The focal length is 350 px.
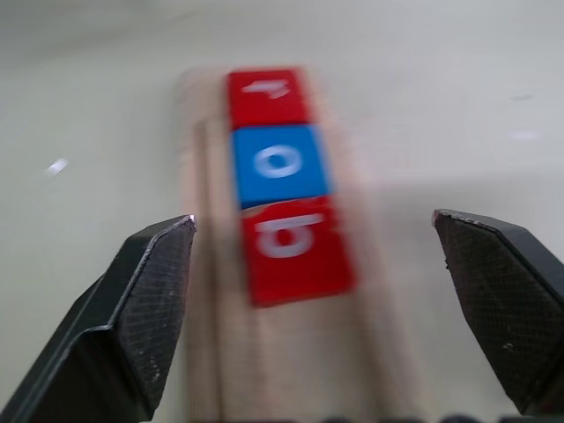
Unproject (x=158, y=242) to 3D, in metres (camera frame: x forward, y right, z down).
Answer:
(0.075, -0.026, 0.007)

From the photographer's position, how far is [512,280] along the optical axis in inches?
2.67

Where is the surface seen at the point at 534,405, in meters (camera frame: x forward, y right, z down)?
(0.064, 0.048, 0.036)

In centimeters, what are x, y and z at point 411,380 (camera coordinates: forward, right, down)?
(9.5, 3.7, 4.7)

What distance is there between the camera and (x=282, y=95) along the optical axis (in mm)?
144

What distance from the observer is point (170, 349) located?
7.6 centimetres

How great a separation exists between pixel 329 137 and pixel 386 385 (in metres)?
0.093

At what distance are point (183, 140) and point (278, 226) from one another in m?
0.056

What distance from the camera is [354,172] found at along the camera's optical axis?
0.134m

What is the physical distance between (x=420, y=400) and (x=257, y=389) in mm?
44

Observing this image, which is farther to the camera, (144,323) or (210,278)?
(210,278)

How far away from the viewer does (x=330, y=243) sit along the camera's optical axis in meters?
0.109

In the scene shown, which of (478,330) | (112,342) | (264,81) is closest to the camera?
(112,342)

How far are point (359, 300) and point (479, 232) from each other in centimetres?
4.1

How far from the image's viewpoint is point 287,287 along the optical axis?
0.334 feet

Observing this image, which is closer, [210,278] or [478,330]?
[478,330]

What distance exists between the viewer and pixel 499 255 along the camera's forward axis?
7.2 centimetres

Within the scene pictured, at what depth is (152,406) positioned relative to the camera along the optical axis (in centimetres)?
6.7

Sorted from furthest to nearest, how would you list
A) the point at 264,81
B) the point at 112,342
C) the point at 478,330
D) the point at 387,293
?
the point at 264,81
the point at 387,293
the point at 478,330
the point at 112,342

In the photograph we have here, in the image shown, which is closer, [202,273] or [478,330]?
[478,330]

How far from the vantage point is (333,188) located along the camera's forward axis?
0.130 m

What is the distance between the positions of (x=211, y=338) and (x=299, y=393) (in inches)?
1.11

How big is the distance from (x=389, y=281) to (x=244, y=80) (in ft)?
0.323
